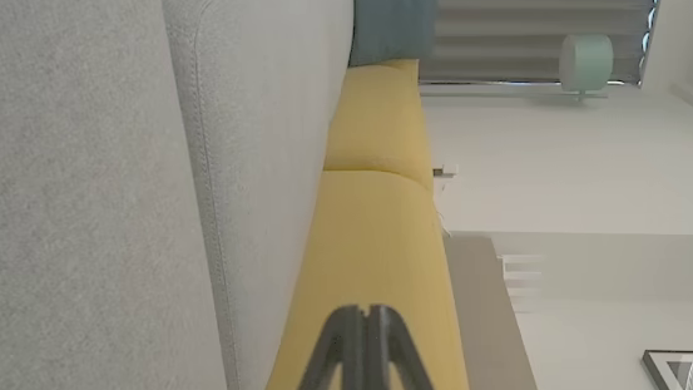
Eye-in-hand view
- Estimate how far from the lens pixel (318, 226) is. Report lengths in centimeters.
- 146 cm or so.
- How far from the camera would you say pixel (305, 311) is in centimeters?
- It's about 113 cm away.
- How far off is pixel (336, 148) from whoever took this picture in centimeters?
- Roughly 190 cm.
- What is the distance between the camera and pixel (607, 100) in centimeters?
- Roughly 365 cm from the viewpoint.
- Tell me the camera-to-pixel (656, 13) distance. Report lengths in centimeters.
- I'd estimate 368 cm.
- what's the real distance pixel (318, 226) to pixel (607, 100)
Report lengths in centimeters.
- Just about 278 cm.
